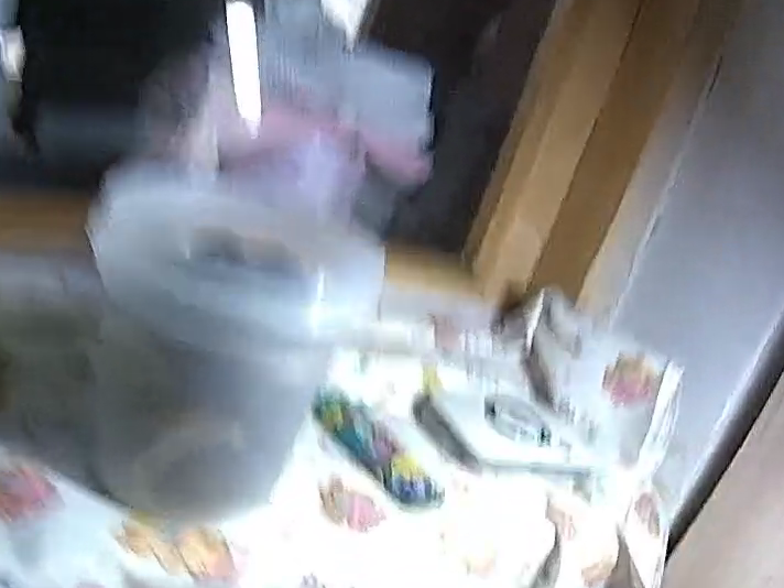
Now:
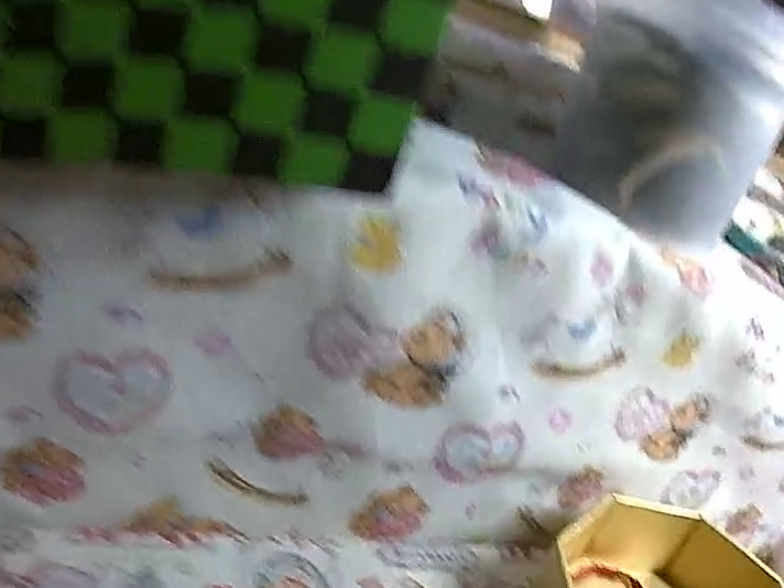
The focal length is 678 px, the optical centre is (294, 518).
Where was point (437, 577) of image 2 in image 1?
out of view
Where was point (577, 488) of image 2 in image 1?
out of view
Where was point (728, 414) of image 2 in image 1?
out of view
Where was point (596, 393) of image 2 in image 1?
out of view
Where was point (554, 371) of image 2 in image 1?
out of view
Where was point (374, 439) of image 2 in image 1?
out of view
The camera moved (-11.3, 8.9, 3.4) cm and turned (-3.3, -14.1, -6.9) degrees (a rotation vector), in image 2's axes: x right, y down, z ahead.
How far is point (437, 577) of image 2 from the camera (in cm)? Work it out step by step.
Same point in image 1: out of view, so can't triangulate
Depth ≈ 26.3 cm
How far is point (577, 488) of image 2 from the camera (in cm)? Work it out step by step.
Same point in image 1: out of view, so can't triangulate
Depth ≈ 27.2 cm
